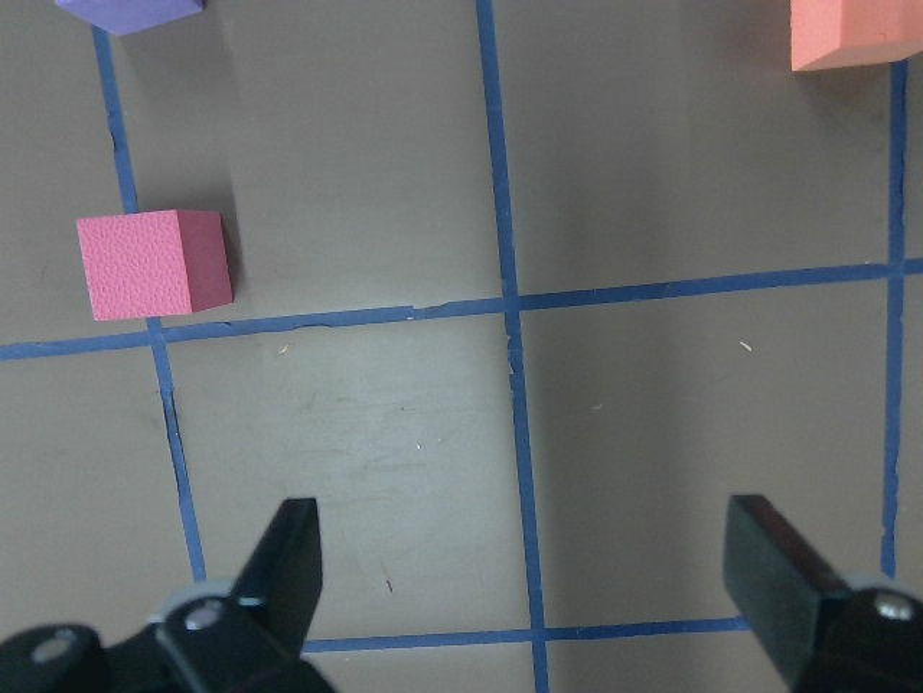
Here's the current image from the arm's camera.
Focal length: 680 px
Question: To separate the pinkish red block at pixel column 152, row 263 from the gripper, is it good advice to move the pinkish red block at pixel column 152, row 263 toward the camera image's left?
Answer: yes

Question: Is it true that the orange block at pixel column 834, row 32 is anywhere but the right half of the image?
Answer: no

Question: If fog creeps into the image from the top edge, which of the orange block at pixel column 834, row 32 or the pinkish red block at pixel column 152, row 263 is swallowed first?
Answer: the orange block

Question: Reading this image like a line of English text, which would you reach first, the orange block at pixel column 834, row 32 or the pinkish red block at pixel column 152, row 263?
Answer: the pinkish red block

